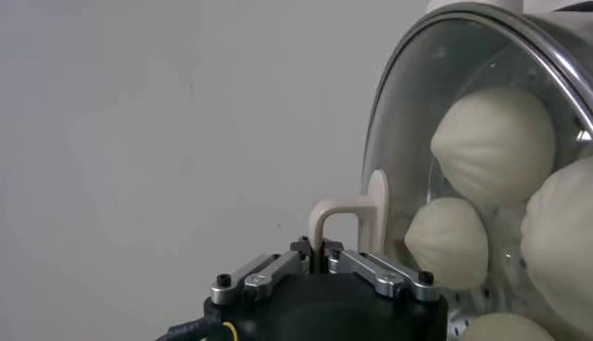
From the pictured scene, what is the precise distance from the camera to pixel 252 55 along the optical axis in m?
0.480

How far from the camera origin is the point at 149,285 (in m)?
0.517

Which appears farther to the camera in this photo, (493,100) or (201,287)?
(201,287)

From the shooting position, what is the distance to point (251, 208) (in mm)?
502

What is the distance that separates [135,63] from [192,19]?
114mm

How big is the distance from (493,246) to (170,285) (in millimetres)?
487

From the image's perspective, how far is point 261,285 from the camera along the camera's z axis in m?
0.153

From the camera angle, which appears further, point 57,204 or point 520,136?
point 57,204

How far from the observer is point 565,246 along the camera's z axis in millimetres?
111

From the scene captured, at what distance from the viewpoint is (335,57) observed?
478mm

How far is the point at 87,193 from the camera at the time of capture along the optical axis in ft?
1.640

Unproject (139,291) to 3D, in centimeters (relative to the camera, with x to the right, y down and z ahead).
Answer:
(-27.4, 20.2, 51.7)

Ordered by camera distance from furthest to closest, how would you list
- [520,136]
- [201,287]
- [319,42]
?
1. [201,287]
2. [319,42]
3. [520,136]

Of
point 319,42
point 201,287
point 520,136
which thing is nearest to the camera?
point 520,136

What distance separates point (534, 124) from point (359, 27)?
0.364 metres

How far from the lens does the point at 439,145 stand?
19.8 cm

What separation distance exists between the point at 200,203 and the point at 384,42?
0.392 meters

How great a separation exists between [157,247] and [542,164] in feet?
1.720

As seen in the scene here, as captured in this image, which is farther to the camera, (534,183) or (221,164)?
(221,164)

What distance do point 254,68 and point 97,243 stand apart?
1.285ft

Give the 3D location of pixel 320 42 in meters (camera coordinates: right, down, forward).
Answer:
(0.032, -0.205, 0.476)

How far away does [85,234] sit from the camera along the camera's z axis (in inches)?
19.93

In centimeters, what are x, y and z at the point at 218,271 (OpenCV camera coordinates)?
(-13.7, 16.5, 51.3)
